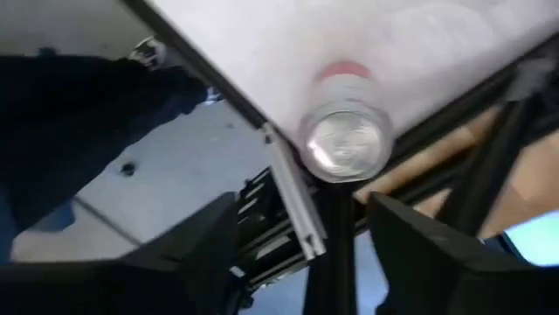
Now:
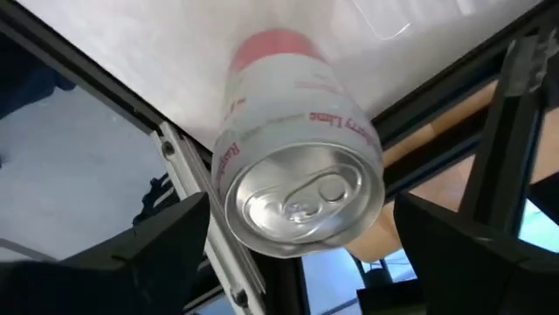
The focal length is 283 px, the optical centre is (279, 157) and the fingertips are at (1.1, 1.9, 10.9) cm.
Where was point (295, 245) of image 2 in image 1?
[339, 177]
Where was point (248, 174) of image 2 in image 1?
[316, 126]
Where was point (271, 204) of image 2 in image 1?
[327, 146]
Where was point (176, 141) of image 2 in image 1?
[274, 135]
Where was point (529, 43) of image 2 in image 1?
[534, 63]
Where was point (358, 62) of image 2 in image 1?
[402, 86]
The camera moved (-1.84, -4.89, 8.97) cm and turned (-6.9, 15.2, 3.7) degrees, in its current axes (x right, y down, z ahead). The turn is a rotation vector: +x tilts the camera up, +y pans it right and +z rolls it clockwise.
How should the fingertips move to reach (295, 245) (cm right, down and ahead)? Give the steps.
In image 1: (339, 177)
Lens distortion: small
With the camera's turn undone = (339, 177) rotated by (6.9, -15.2, -3.7) degrees = (263, 141)
Disparity in y = 141 - 245 = -104 px
Pixels from centre = 141 - 157 = -16 px
Depth = (focal length * move down - pixels from centre * move ahead) / disparity = (283 * (-4.89) - (-16) * 8.97) / (-104) = (-1383.87 - (-143.52)) / (-104) = -1240.35 / (-104) = 11.9 cm
Right of the camera = (x - centre x) * depth / focal length = (295 - 279) * 11.9 / 283 = 0.7 cm
Down from the camera = (y - centre y) * depth / focal length = (245 - 157) * 11.9 / 283 = 3.7 cm
From the fingertips = (right, down, depth) - fingertips = (0.7, 3.7, 11.9) - (1.1, 1.9, 10.9) = (-0.4, 1.8, 1.0) cm
Would the fingertips close on that exact spot? no
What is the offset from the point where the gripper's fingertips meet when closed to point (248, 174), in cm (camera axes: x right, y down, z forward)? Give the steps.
In image 1: (316, 126)
Lens distortion: small
With the camera's turn undone = (316, 126) rotated by (6.9, -15.2, -3.7) degrees = (237, 91)
Disparity in y = 91 - 174 = -83 px
Pixels from centre = 91 - 157 = -66 px
Depth = (focal length * move down - pixels from centre * move ahead) / disparity = (283 * (-4.89) - (-66) * 8.97) / (-83) = (-1383.87 - (-592.02)) / (-83) = -791.85 / (-83) = 9.5 cm
Right of the camera = (x - centre x) * depth / focal length = (248 - 279) * 9.5 / 283 = -1.0 cm
Down from the camera = (y - centre y) * depth / focal length = (174 - 157) * 9.5 / 283 = 0.6 cm
From the fingertips = (right, down, depth) - fingertips = (-1.0, 0.6, 9.5) - (1.1, 1.9, 10.9) = (-2.1, -1.3, -1.4) cm
Would the fingertips close on that exact spot? maybe
